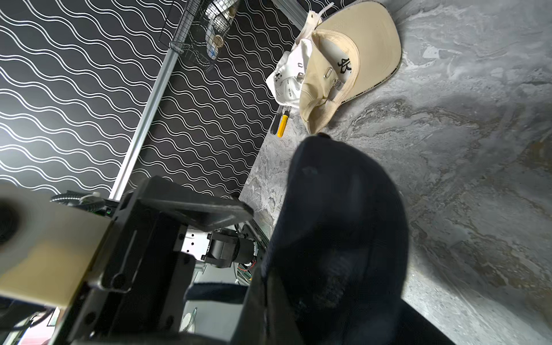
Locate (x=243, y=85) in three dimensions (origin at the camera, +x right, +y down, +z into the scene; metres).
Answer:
(-0.093, -0.301, 0.749)

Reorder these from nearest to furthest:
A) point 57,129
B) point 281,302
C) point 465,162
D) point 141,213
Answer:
point 281,302 < point 141,213 < point 465,162 < point 57,129

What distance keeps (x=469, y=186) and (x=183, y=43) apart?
0.749 meters

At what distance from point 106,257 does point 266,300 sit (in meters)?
0.105

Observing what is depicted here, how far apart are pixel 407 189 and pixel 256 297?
33.0cm

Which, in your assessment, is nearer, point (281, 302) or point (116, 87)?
point (281, 302)

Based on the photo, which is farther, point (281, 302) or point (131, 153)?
point (131, 153)

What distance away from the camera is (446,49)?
13.02 inches

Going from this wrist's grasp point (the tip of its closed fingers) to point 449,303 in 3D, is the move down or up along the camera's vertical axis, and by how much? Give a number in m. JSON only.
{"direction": "down", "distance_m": 0.101}

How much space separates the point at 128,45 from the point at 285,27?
0.560m

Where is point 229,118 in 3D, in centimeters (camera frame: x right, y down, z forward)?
(-14.7, -18.2, 75.4)

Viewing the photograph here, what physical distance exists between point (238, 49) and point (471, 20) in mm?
623

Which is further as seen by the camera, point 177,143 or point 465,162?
point 177,143

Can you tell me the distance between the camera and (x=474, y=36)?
0.304 meters

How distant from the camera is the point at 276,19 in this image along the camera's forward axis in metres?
0.755

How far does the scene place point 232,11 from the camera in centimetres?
54.7

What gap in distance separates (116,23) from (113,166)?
0.387m

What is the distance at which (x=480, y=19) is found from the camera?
1.003 feet

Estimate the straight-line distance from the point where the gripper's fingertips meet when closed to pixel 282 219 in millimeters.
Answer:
28

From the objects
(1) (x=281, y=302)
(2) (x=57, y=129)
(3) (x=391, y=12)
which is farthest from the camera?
(2) (x=57, y=129)

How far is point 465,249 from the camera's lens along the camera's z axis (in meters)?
0.238

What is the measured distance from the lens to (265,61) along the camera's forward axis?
77.0 cm

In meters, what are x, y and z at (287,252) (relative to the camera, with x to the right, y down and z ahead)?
(0.009, 0.037, 0.092)

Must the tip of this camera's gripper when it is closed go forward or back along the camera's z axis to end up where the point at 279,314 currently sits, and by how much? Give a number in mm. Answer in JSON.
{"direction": "back", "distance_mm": 30}

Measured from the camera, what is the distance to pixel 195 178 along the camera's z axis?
29.36 inches

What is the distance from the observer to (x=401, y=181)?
0.321 meters

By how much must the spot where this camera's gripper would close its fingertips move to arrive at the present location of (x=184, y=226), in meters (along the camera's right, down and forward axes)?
(-0.072, -0.005, 0.070)
